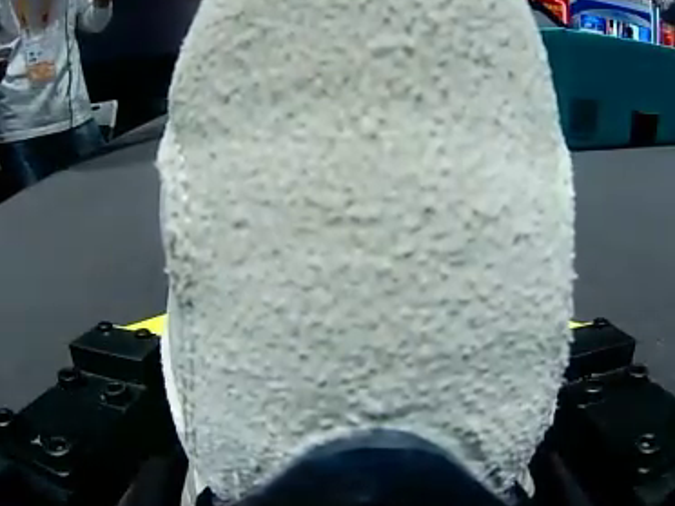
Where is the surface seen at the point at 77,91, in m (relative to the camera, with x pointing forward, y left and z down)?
(0.978, 0.877, -0.476)

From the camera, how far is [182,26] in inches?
87.31

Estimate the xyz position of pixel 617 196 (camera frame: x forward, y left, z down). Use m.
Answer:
(0.254, -0.230, -0.034)

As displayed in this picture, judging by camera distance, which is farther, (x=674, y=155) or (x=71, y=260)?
(x=674, y=155)

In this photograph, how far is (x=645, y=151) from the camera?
14.04 inches

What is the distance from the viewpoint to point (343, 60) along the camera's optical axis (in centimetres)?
4.6

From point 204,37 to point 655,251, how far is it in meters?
0.26

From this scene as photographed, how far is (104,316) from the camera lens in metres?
0.16

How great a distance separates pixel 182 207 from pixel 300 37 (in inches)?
1.16

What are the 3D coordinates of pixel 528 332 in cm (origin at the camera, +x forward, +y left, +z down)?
(5.0, -2.7, 1.3)

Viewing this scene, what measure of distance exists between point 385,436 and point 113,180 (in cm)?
39.7

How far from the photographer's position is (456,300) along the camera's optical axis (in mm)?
49

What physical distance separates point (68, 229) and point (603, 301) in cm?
35.0

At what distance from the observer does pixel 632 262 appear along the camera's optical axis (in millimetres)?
174

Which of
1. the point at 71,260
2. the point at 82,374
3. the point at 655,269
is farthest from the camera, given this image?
the point at 71,260

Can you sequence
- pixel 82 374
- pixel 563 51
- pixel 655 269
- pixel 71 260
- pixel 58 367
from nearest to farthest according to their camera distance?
pixel 82 374 → pixel 58 367 → pixel 655 269 → pixel 71 260 → pixel 563 51

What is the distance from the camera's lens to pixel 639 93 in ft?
1.11

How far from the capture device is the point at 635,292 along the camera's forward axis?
15.1 centimetres

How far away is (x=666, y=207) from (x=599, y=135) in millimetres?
183

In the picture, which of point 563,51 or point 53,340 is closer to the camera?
point 53,340

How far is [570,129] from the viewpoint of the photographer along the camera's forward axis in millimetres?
361

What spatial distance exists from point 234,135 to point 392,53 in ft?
0.08

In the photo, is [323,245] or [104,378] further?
[104,378]
